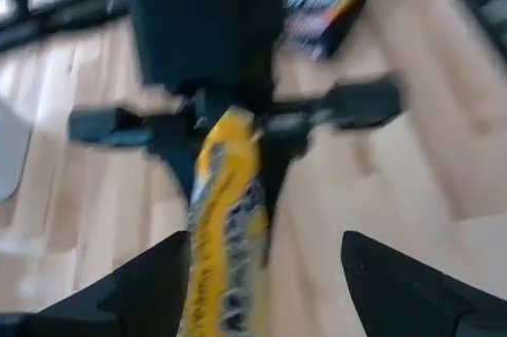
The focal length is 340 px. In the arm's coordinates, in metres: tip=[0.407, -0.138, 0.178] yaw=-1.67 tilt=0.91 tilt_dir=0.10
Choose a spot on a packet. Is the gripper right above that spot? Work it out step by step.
Packet: at (221, 239)
Where the gripper would land: (315, 329)
Error right in the image ≈ -0.027 m
Error up in the image ≈ 0.017 m
Image right, in the arm's axes = (cos(yaw), sin(yaw)) = (cos(-1.67), sin(-1.67)) = (-0.099, -0.995)
Image up, in the arm's axes = (-sin(yaw), cos(yaw)) = (0.995, -0.099)
Move = error right · image right + error up · image up = -0.027 · (-0.099, -0.995) + 0.017 · (0.995, -0.099) = (0.020, 0.025) m
New position = tip + move = (0.407, -0.138) + (0.020, 0.025) = (0.427, -0.113) m
Distance to move = √(0.020² + 0.025²) = 0.032 m
Lined up (within 0.02 m)? 0.032 ≥ 0.02, so no
